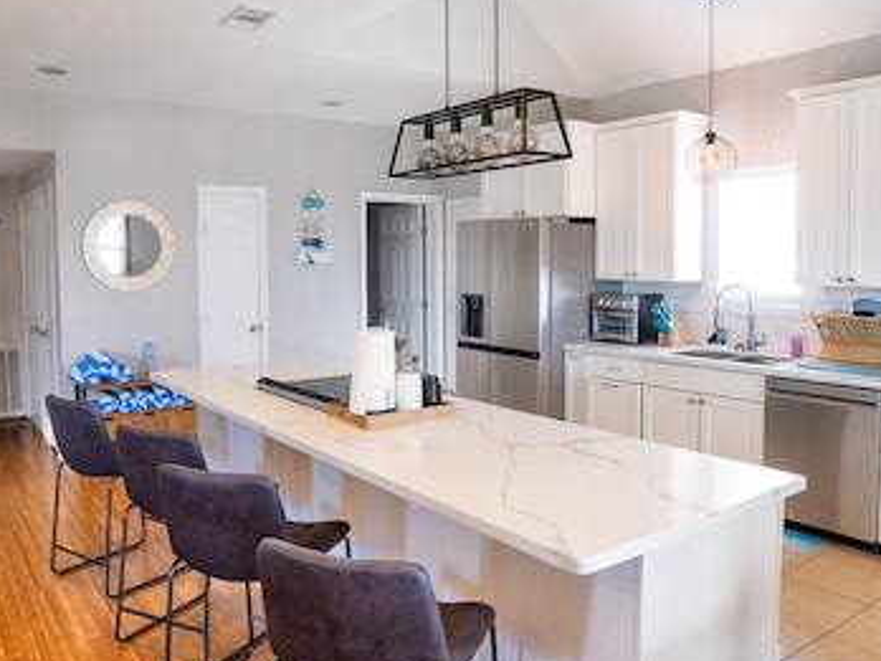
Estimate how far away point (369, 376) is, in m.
2.723
